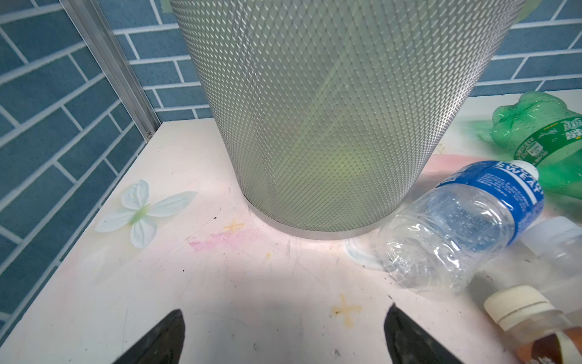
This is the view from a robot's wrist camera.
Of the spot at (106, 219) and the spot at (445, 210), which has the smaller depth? the spot at (445, 210)
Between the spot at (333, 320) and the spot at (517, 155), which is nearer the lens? the spot at (333, 320)
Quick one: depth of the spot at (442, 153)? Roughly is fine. 11 inches
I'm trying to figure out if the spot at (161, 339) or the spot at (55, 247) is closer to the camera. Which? the spot at (161, 339)
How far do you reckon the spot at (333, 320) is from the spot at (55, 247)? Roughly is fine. 14 inches
